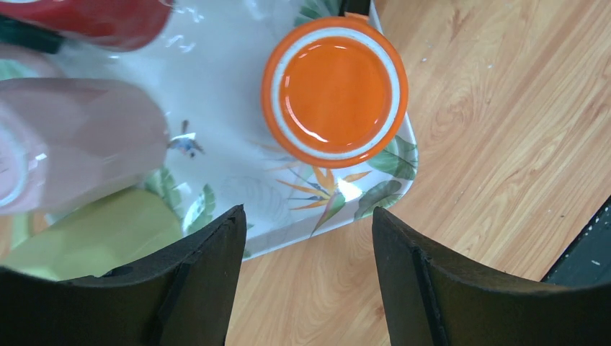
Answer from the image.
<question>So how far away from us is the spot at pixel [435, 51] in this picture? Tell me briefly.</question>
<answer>Roughly 0.248m.</answer>
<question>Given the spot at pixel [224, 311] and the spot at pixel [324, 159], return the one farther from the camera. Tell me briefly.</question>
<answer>The spot at pixel [324, 159] is deeper.</answer>
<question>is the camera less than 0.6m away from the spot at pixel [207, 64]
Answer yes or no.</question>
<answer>Yes.</answer>
